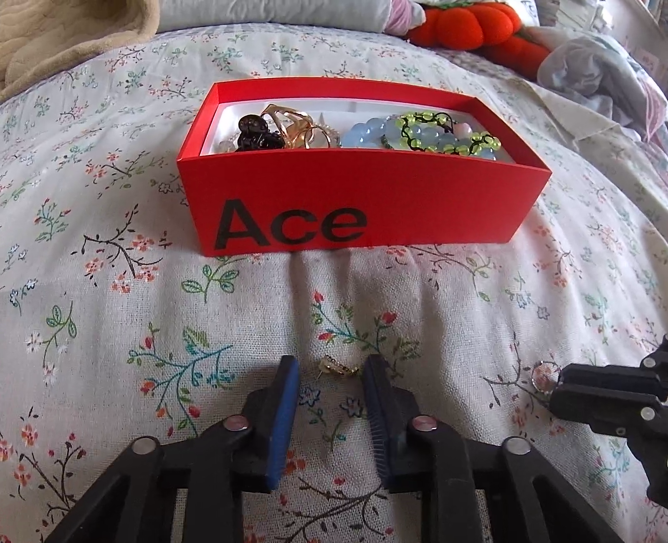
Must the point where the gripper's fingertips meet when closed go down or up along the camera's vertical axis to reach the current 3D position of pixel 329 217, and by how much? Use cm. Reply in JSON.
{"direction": "up", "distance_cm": 6.4}

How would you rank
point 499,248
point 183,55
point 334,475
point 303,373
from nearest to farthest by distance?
point 334,475, point 303,373, point 499,248, point 183,55

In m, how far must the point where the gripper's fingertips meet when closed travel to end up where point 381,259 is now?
0.055

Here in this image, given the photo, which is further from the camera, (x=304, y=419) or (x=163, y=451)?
(x=304, y=419)

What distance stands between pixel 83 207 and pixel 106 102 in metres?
0.275

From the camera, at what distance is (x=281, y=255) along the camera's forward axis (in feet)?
0.499

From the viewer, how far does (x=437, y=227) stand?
0.505ft

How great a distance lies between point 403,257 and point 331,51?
1.206 ft

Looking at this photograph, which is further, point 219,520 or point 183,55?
point 183,55

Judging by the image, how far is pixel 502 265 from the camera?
16.0 centimetres

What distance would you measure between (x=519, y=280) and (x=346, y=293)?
102 millimetres

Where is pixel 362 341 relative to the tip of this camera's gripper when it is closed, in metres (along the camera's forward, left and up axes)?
(0.001, -0.012, 0.009)

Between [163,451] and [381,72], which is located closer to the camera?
[163,451]

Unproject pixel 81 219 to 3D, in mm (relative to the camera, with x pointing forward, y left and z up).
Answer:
(139, 157, 38)

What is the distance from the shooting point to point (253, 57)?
1.039ft

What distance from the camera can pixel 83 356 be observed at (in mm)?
99

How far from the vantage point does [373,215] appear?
0.461ft

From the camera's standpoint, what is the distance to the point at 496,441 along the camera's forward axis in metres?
0.097

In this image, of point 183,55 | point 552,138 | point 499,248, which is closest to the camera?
point 499,248

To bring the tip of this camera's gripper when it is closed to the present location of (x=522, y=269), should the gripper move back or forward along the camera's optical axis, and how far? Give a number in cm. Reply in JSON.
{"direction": "forward", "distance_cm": 3.1}

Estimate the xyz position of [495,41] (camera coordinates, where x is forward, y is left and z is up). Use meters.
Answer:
(0.536, -0.421, 0.628)

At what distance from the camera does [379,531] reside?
0.081 m

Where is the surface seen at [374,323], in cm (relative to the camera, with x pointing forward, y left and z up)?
(13.2, -1.7, -1.9)

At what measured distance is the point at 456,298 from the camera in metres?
0.139

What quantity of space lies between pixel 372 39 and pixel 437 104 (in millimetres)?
389

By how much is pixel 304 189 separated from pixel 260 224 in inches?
1.08
